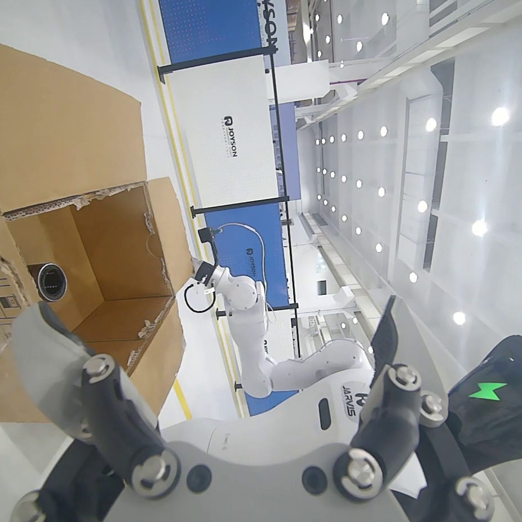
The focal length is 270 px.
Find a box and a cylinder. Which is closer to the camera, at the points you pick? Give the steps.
Box: at (99, 256), depth ≈ 52.1 cm
Cylinder: at (52, 282), depth ≈ 34.9 cm
Comparison: 34.9 < 52.1
Answer: cylinder
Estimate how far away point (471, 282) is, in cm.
529.7
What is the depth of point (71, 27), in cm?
128.8
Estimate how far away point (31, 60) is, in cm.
19.9
